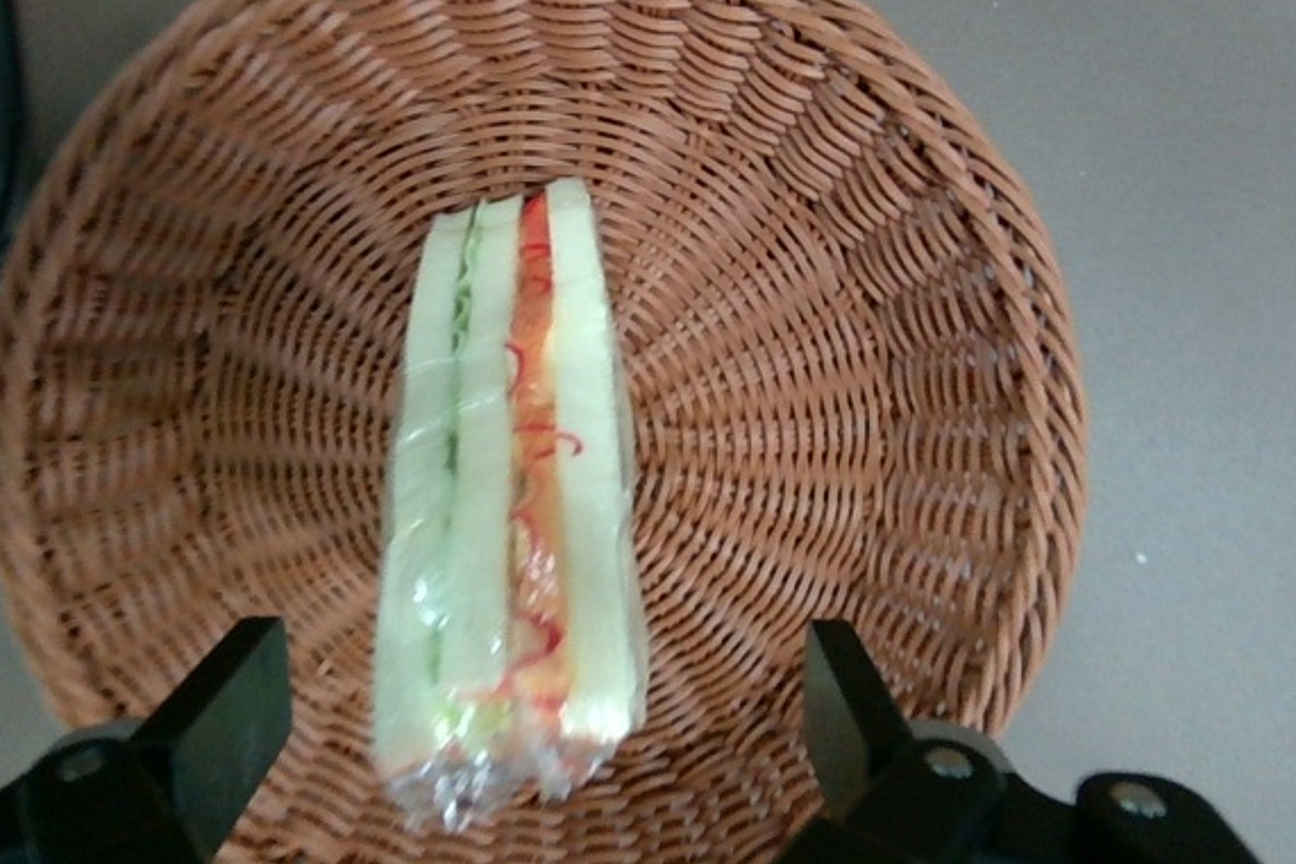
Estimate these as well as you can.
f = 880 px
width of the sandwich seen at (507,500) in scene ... 0.05 meters
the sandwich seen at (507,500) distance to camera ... 0.18 meters
